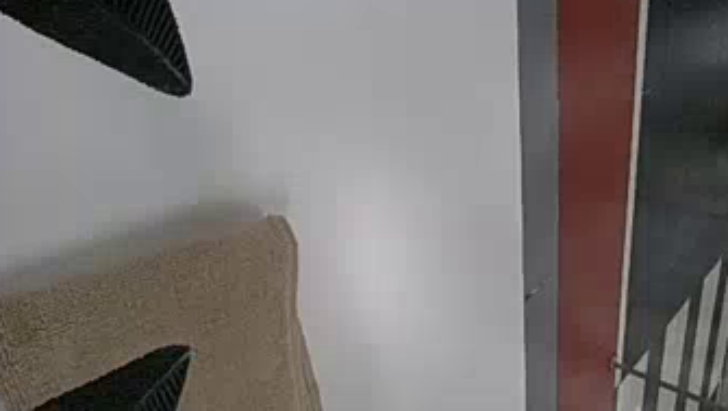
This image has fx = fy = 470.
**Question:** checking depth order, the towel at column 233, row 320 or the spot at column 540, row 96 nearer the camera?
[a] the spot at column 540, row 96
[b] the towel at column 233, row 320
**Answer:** [b] the towel at column 233, row 320

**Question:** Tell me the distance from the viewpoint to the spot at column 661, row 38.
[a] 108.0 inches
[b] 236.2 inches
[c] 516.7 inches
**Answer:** [a] 108.0 inches

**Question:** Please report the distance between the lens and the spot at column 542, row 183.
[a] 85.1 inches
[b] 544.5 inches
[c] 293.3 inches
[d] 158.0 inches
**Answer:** [a] 85.1 inches

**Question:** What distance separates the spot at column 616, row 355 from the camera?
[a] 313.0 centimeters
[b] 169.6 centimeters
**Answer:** [a] 313.0 centimeters

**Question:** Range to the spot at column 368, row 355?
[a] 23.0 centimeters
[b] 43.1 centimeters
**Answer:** [b] 43.1 centimeters

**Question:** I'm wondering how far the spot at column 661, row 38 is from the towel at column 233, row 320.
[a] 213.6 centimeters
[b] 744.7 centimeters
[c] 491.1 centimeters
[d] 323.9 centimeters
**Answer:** [d] 323.9 centimeters

